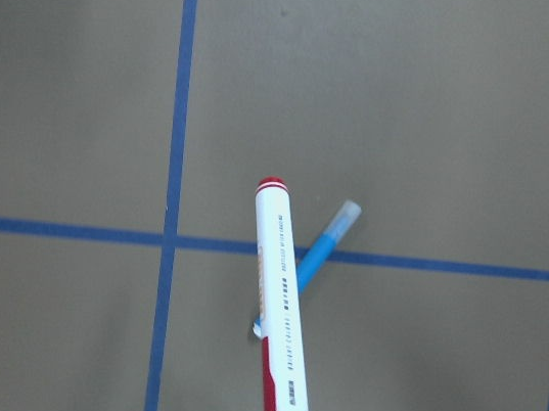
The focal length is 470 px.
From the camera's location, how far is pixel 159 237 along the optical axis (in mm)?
373

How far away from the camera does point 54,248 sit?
35.1cm

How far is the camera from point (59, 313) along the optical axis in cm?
35.4

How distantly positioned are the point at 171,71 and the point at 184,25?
3.7 cm

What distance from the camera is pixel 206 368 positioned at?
1.275 feet

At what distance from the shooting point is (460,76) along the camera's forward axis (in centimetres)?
44.2

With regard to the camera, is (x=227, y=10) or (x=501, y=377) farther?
(x=501, y=377)

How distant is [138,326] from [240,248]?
0.337 ft

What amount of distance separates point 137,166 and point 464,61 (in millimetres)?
305

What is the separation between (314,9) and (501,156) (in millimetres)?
224

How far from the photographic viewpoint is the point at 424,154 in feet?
1.432

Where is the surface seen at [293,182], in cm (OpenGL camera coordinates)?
(1.6, 1.9, -40.2)

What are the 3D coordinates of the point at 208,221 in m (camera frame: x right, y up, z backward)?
(-0.054, -0.013, -0.383)

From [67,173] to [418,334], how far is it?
1.107 ft

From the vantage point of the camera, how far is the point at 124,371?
37.0 centimetres

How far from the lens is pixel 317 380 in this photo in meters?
0.418

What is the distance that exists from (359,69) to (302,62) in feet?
0.170

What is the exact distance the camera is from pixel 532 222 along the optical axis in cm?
47.5

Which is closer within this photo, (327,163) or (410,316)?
(327,163)

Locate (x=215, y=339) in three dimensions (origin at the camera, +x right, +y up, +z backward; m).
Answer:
(-0.049, -0.112, -0.390)

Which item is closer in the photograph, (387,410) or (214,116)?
(214,116)

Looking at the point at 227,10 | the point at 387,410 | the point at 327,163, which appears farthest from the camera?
the point at 387,410

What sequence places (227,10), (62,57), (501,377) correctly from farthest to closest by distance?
1. (501,377)
2. (227,10)
3. (62,57)
